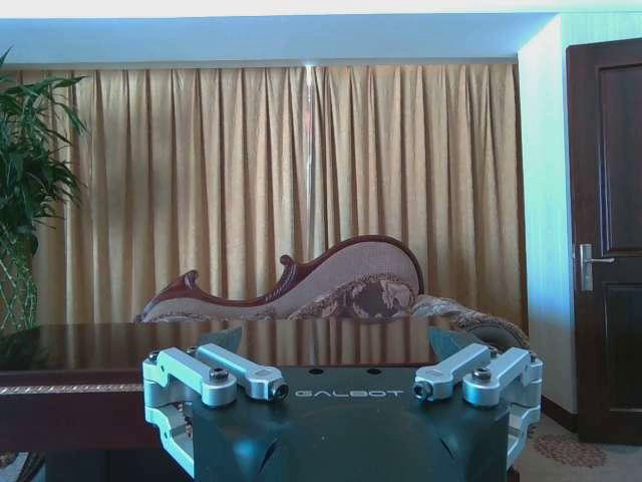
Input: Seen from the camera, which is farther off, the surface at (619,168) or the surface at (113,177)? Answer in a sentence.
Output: The surface at (113,177) lies farther out.
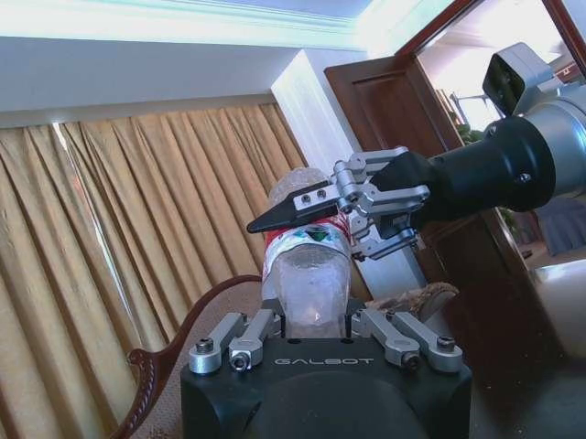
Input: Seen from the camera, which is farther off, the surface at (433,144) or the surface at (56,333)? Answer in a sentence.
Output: The surface at (433,144) lies farther out.
